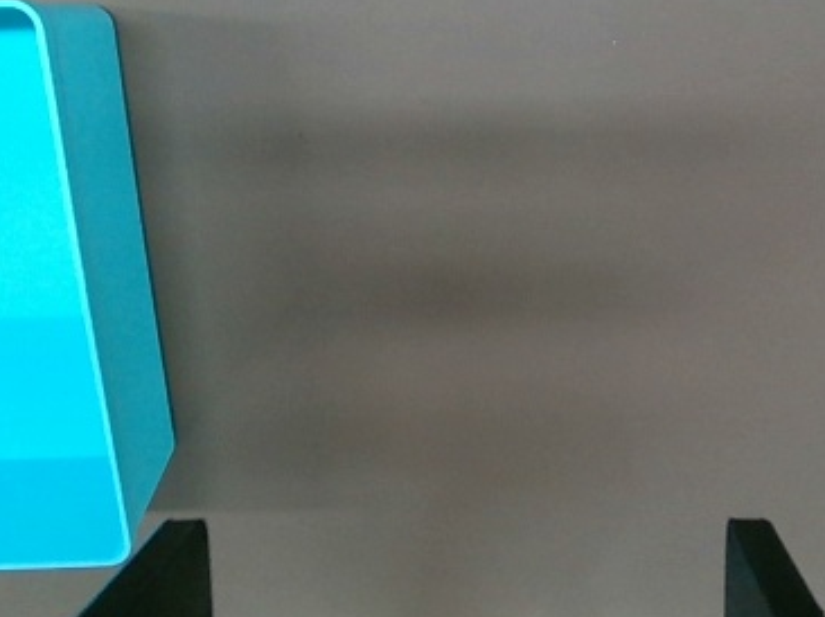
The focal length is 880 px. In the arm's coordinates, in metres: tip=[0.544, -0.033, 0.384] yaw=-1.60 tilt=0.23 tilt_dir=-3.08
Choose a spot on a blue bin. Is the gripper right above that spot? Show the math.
Blue bin: at (84, 239)
Going straight down, the gripper lands at: (494, 109)
Gap right in the image ≈ -0.213 m
Gap up in the image ≈ -0.043 m
Image right, in the arm's axes = (cos(yaw), sin(yaw)) = (cos(-1.60), sin(-1.60)) = (-0.029, -1.000)
Image up, in the arm's axes = (-sin(yaw), cos(yaw)) = (1.000, -0.029)
Move = gap right × image right + gap up × image up = -0.213 × (-0.029, -1.000) + (-0.043) × (1.000, -0.029) = (-0.037, 0.214) m
New position = tip + move = (0.544, -0.033) + (-0.037, 0.214) = (0.507, 0.181) m
Distance to move = √((-0.037)² + 0.214²) = 0.217 m
Lined up (within 0.02 m)? 0.217 ≥ 0.02, so no
